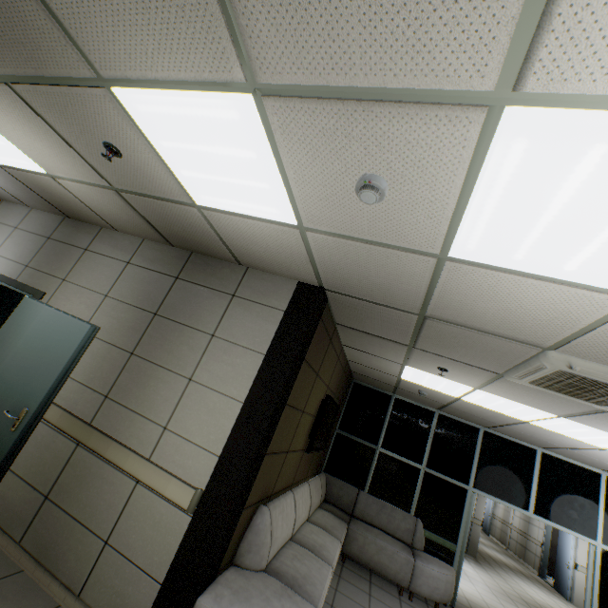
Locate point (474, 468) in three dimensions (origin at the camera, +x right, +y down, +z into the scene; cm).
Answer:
(356, 344, 635)

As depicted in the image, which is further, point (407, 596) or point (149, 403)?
point (407, 596)

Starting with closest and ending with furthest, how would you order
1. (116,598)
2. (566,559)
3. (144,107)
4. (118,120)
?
1. (144,107)
2. (118,120)
3. (116,598)
4. (566,559)

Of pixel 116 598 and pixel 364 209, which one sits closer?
pixel 364 209

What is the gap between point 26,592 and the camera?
7.99 ft

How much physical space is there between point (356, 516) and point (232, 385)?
5.14m

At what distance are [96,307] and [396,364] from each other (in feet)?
13.8

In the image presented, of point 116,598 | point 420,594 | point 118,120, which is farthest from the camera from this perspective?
point 420,594

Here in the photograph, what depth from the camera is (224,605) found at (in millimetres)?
2293

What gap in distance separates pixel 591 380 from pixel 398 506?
529cm

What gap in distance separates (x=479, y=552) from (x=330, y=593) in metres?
10.7

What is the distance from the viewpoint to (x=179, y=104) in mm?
1643

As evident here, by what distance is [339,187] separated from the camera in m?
1.73

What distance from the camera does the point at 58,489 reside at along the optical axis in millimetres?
2871

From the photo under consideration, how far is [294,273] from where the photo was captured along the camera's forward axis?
10.1 ft

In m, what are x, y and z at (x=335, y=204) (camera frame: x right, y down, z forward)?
(0.20, -0.61, 1.88)

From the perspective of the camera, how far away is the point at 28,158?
3.09 metres

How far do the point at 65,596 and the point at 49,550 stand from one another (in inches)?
15.8

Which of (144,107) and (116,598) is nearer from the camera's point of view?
(144,107)

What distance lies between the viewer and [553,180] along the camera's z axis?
48.3 inches

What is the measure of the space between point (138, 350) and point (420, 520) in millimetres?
6352

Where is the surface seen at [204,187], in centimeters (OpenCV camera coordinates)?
(-75, -88, 229)

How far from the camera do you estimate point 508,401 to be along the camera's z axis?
13.7 ft
